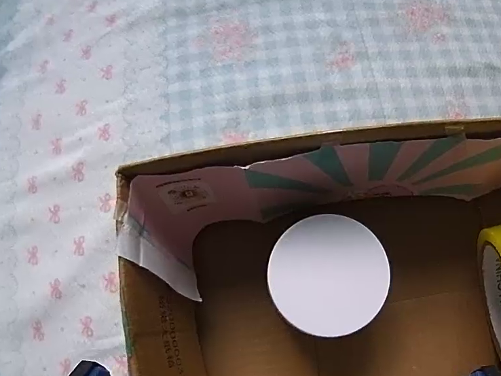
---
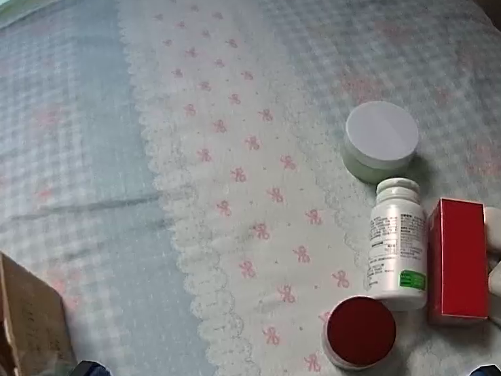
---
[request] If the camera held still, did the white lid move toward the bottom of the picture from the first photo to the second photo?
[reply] no
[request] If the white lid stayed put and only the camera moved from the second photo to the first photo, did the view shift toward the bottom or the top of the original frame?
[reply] the top
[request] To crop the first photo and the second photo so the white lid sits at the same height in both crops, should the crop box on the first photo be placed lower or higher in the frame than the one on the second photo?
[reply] lower
